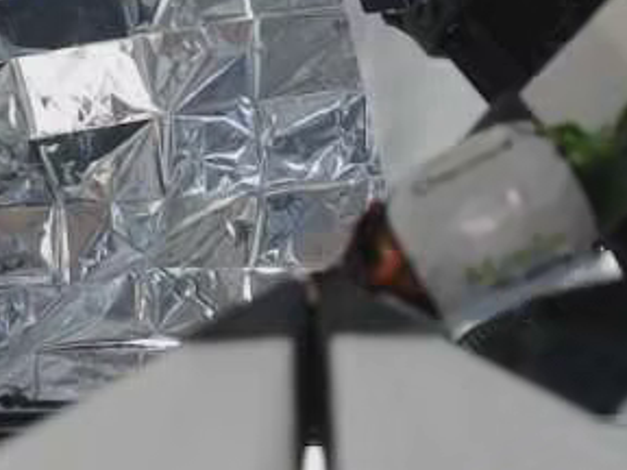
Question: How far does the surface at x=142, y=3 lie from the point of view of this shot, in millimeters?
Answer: Approximately 1049 mm

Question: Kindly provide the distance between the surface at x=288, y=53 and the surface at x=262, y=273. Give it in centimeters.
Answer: Approximately 17.0 cm

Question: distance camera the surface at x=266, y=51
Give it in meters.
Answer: Approximately 1.028 m

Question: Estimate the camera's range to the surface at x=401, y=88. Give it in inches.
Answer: Approximately 39.2 in

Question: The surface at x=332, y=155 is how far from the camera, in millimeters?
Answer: Approximately 1026 mm

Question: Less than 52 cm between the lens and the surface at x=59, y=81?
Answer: No

